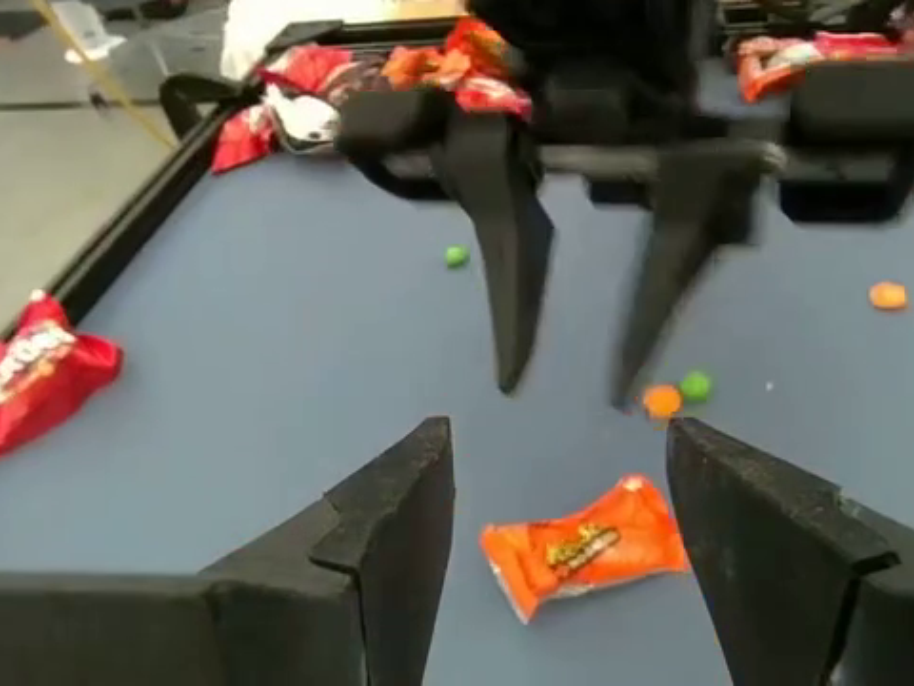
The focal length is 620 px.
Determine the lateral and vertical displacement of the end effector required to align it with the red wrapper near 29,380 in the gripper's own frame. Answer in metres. The gripper should go 0.245 m left and 0.062 m down.
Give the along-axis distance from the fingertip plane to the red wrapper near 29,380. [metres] Approximately 0.180 m.
